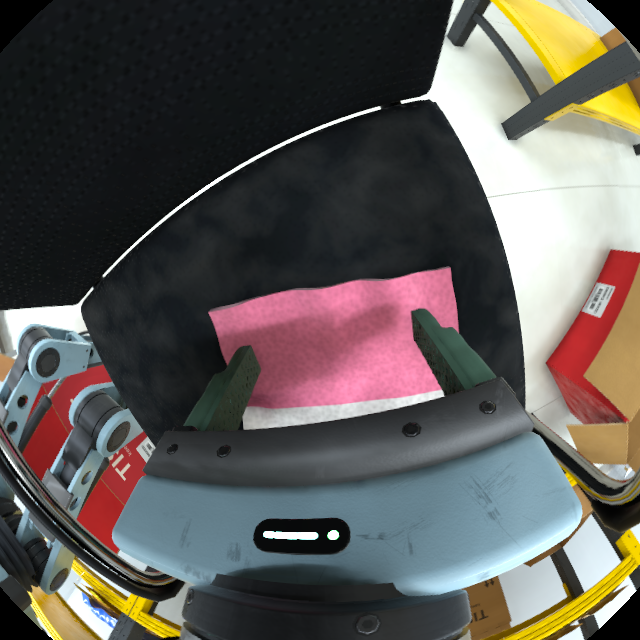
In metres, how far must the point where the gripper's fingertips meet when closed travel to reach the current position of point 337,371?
0.049

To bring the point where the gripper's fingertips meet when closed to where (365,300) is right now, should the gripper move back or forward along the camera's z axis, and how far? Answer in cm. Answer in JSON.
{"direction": "forward", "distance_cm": 2.6}

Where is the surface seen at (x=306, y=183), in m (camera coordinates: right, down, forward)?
(-0.010, -0.099, 0.164)

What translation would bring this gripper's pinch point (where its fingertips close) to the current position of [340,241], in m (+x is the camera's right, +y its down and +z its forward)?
(0.008, -0.070, 0.022)

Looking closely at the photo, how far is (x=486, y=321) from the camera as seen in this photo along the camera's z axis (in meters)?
0.178

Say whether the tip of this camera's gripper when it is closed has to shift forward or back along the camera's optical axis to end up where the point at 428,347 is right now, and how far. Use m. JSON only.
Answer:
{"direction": "back", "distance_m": 0.036}

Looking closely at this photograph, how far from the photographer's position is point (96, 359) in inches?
17.80

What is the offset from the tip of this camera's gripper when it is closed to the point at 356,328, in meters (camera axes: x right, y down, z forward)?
(0.020, -0.007, 0.033)

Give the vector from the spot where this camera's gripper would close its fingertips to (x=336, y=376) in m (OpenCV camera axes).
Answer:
(0.006, 0.031, 0.041)

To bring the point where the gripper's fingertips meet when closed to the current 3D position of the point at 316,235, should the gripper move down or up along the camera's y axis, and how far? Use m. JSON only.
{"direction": "up", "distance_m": 0.075}

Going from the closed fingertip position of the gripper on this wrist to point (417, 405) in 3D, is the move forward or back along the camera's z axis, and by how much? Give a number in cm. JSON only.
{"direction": "back", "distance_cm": 9.2}

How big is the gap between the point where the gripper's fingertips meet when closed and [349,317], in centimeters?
3.7

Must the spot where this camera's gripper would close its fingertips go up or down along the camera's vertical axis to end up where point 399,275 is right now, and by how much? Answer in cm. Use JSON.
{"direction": "up", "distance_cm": 4.6}

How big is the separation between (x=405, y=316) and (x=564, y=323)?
3.003 ft

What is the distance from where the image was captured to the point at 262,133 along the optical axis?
0.137 meters

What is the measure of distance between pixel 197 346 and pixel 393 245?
0.184 metres

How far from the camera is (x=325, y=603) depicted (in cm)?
1.9

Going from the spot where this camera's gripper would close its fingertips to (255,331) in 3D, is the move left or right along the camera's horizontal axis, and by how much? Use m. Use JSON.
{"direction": "left", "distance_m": 0.058}

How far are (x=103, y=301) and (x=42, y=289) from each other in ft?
0.254

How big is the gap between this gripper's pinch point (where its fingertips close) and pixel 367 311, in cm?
4.4
